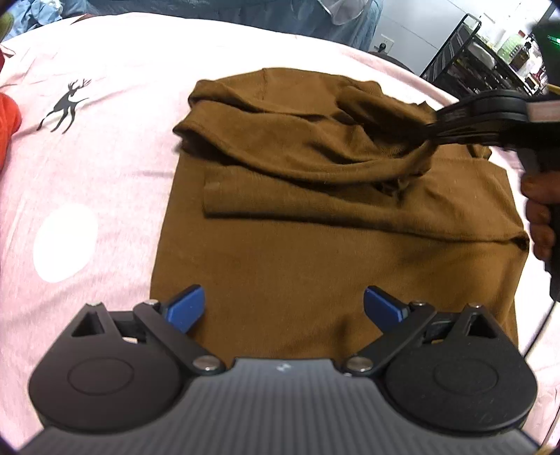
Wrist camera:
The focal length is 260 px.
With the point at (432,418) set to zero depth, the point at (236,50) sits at 27.7 cm.
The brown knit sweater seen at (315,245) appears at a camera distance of 20.5 cm.
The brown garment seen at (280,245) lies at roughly 20.1 cm from the camera.
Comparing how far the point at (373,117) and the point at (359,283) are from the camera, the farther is the point at (373,117).
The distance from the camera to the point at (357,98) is 23.6 cm.
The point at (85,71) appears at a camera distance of 23.8 cm.
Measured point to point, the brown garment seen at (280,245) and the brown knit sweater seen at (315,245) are 2.8 cm apart.
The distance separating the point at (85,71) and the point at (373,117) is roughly 38.8 cm.
